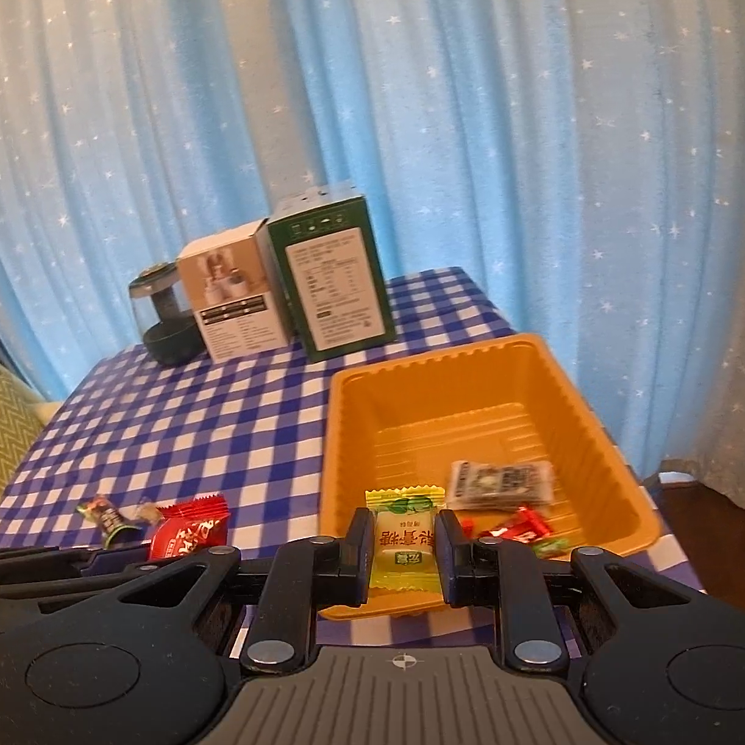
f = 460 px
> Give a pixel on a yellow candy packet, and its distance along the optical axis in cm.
(405, 542), 13.5 cm
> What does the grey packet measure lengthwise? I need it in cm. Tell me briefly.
Taking its longest dimension, the grey packet measures about 8.6 cm.
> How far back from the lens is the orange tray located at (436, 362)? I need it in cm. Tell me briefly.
The orange tray located at (436, 362) lies at roughly 45.3 cm from the camera.
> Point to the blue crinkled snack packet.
The camera can't see the blue crinkled snack packet from here.
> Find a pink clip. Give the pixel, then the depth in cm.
I don't see the pink clip anywhere in the frame.
